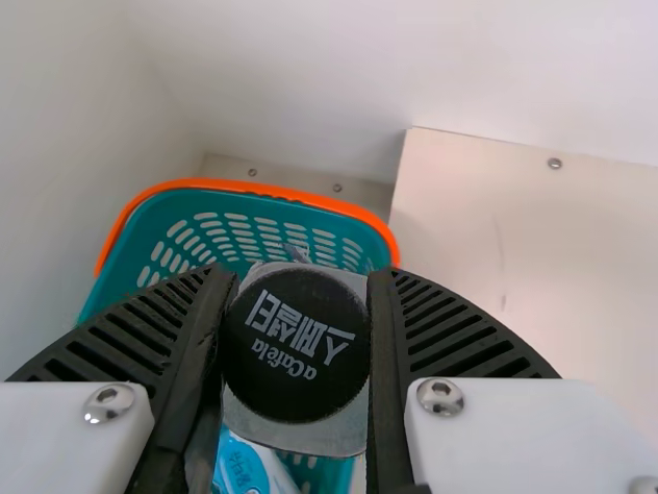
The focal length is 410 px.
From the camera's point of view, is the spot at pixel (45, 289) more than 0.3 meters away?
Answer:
Yes.
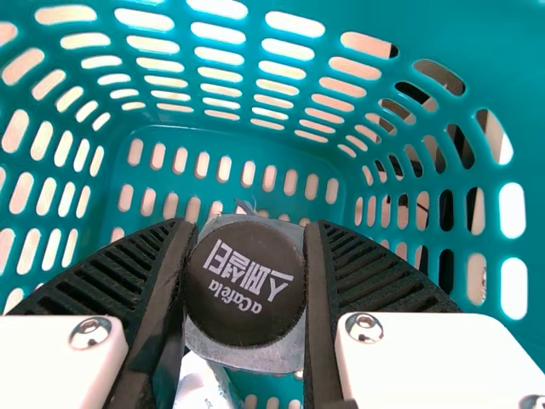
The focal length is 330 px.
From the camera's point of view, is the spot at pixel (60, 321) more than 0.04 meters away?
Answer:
Yes.
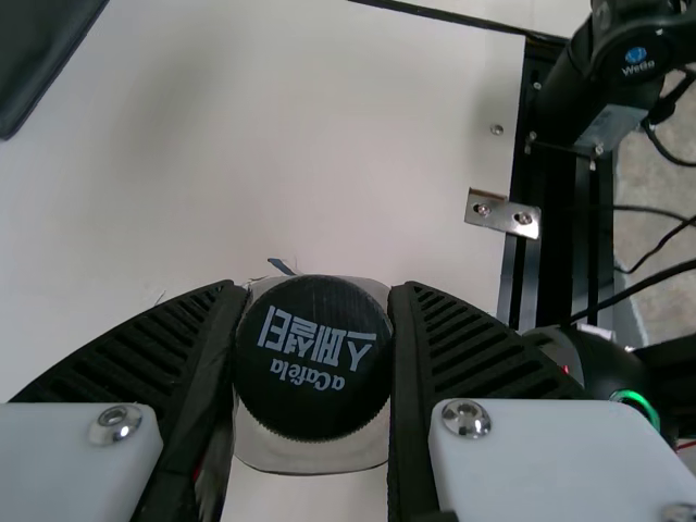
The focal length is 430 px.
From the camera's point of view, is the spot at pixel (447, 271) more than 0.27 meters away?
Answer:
Yes.
